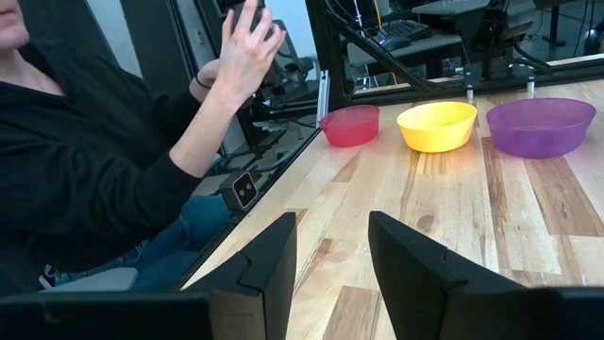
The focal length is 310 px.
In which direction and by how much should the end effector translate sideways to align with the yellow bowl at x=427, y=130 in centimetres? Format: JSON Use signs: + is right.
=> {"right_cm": 16.5}
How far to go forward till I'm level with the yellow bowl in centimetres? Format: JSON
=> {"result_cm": 35.1}
